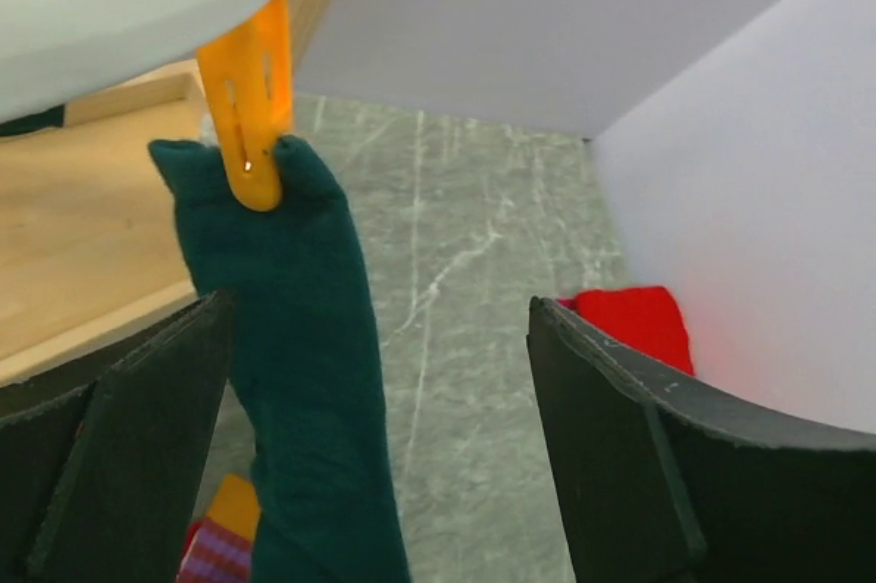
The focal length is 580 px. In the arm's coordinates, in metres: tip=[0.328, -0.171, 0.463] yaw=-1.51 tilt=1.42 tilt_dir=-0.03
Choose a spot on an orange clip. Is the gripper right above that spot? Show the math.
Orange clip: at (252, 103)
Where the gripper would land: (340, 337)
Gap right in the picture ≈ -0.043 m
Gap up in the picture ≈ 0.041 m
Picture right, in the arm's axes = (cos(yaw), sin(yaw)) = (cos(-1.51), sin(-1.51)) = (0.061, -0.998)
Picture up, in the arm's axes = (-sin(yaw), cos(yaw)) = (0.998, 0.061)
Move = gap right · picture right + gap up · picture up = -0.043 · (0.061, -0.998) + 0.041 · (0.998, 0.061) = (0.038, 0.045) m
New position = tip + move = (0.328, -0.171) + (0.038, 0.045) = (0.366, -0.126) m
Distance to move = √(0.038² + 0.045²) = 0.059 m
Lined up (within 0.02 m)? 0.059 ≥ 0.02, so no
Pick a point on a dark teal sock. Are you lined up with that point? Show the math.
Dark teal sock: at (303, 367)
Where the gripper would land: (340, 337)
Gap right in the picture ≈ -0.004 m
Gap up in the picture ≈ -0.006 m
Picture right, in the arm's axes = (cos(yaw), sin(yaw)) = (cos(-1.51), sin(-1.51)) = (0.061, -0.998)
Picture up, in the arm's axes = (-sin(yaw), cos(yaw)) = (0.998, 0.061)
Move = gap right · picture right + gap up · picture up = -0.004 · (0.061, -0.998) + (-0.006) · (0.998, 0.061) = (-0.006, 0.004) m
New position = tip + move = (0.328, -0.171) + (-0.006, 0.004) = (0.322, -0.167) m
Distance to move = √((-0.006)² + 0.004²) = 0.007 m
Lined up (within 0.02 m)? 0.007 < 0.02, so yes
